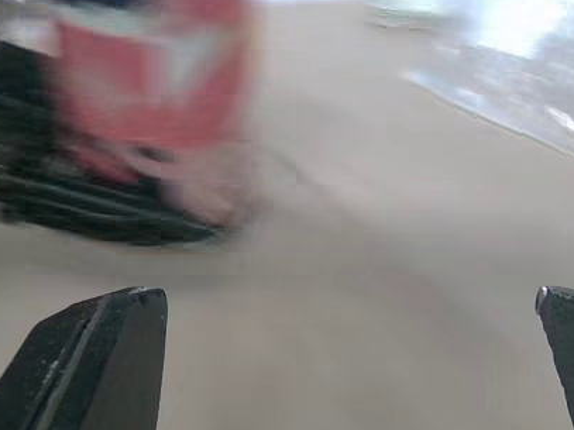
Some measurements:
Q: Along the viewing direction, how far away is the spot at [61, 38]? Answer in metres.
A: That's 0.196 m.
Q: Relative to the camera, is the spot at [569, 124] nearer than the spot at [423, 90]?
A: yes
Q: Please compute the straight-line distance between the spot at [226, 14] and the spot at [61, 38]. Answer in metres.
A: The distance is about 0.058 m.
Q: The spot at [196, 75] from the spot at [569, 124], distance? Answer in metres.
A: Best guess: 0.276 m.
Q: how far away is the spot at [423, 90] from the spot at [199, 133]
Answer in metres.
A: I get 0.290 m.
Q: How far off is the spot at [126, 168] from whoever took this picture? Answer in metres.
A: Close to 0.229 m.
